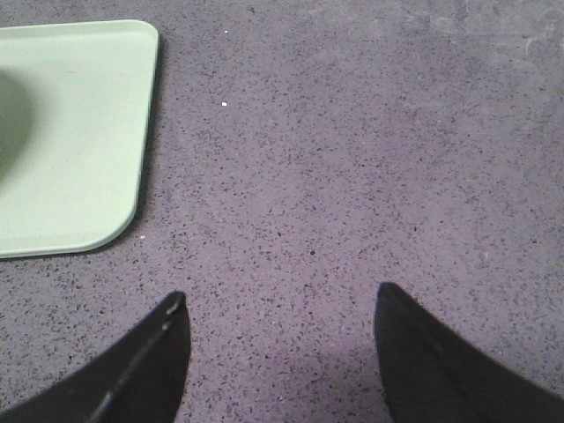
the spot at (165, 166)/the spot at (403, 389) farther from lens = spot at (165, 166)
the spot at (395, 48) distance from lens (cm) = 42.2
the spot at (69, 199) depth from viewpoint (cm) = 31.9
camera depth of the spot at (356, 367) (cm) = 24.6
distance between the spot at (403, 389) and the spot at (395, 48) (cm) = 38.9
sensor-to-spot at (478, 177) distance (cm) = 32.5
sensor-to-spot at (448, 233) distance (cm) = 29.7
